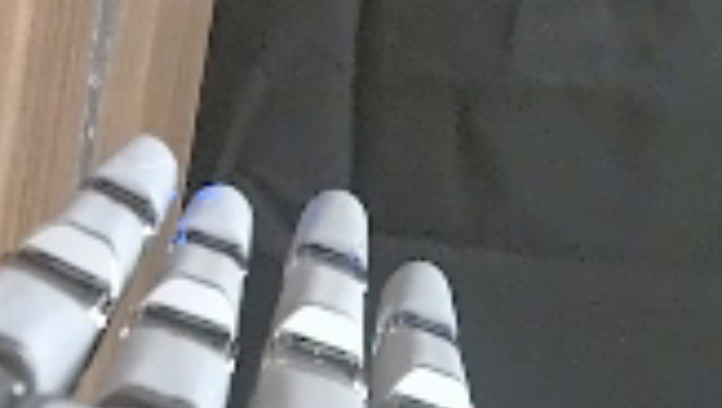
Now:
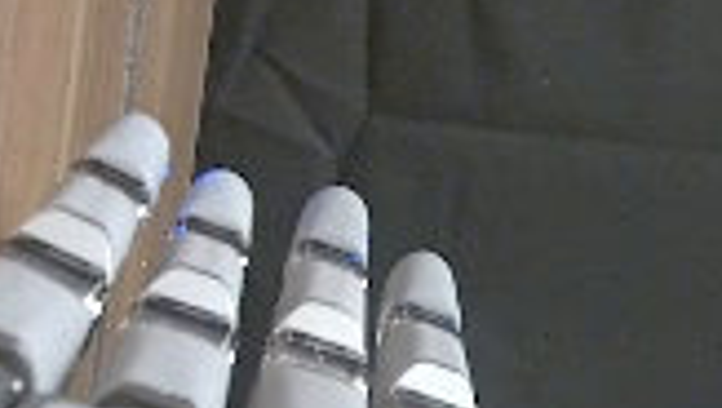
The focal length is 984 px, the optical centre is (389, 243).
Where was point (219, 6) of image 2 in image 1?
[201, 119]
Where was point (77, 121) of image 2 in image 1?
out of view
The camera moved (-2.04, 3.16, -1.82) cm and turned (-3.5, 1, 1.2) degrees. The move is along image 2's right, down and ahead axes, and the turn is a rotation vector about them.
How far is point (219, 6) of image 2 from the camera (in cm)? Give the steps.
In image 1: (201, 119)
Lens distortion: small, but non-square pixels can throw off triangulation
Estimated depth ≈ 59.7 cm
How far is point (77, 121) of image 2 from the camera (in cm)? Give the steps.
In image 1: out of view, so can't triangulate
Estimated depth ≈ 27.1 cm
